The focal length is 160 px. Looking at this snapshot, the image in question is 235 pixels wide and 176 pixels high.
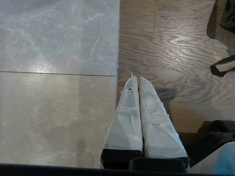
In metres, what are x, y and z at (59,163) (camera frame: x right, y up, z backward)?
(-0.224, -0.294, -0.615)

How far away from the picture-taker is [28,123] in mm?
621

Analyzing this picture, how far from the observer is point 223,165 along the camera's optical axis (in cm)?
33.0

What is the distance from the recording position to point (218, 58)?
0.566m

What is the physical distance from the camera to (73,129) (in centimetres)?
60.8

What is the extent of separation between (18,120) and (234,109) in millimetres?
827

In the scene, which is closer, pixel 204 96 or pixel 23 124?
pixel 204 96

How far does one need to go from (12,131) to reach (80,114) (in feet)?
0.914

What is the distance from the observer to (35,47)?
1.999 ft

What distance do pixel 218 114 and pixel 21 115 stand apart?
751mm

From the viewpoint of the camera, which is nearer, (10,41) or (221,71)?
(221,71)

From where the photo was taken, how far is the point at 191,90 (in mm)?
576

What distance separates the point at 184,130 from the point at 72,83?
46.1 cm

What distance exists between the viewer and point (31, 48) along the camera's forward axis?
611 millimetres

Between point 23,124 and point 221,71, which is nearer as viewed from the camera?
point 221,71

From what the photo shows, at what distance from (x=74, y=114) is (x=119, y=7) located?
43.4 centimetres

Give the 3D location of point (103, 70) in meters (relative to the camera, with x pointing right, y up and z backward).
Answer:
(-0.051, 0.067, -0.594)

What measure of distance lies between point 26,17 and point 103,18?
0.967 ft

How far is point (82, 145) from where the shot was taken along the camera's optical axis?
0.606m

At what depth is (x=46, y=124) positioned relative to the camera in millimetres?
615

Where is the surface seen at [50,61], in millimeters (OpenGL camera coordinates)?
(-250, 102, -607)
